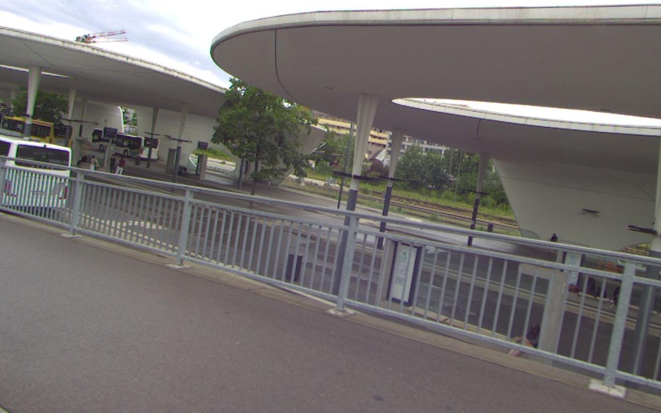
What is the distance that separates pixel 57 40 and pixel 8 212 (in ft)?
62.1

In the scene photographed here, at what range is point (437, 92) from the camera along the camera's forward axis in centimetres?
1390

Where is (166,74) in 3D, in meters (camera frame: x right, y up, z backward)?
(-8.66, 6.83, -27.63)

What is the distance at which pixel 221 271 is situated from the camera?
18181mm

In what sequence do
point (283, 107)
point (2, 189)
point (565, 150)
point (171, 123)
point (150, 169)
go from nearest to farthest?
point (2, 189) → point (565, 150) → point (283, 107) → point (150, 169) → point (171, 123)

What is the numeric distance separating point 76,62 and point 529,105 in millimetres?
22739

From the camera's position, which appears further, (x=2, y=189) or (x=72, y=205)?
(x=2, y=189)

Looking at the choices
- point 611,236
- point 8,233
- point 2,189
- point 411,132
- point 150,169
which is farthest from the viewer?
point 150,169

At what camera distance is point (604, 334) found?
58.6 feet

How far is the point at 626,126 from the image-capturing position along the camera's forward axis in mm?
19299

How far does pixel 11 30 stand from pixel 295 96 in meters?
14.2

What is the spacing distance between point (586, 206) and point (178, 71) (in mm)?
32886

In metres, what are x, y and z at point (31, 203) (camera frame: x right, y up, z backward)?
(-4.87, 0.05, -8.73)

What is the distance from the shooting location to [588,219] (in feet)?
132

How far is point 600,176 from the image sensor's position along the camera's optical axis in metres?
37.9

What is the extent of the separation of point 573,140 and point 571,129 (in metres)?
1.26

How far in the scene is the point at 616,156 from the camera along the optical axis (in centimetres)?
2172

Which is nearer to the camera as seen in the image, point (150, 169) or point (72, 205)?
point (72, 205)

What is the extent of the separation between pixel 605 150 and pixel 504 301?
8.00 metres

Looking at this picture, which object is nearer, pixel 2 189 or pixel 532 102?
pixel 2 189

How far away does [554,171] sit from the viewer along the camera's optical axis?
4097 centimetres

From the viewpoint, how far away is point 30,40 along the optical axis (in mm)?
24385

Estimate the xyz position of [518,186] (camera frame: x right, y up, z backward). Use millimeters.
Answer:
(16956, 1738, -43727)
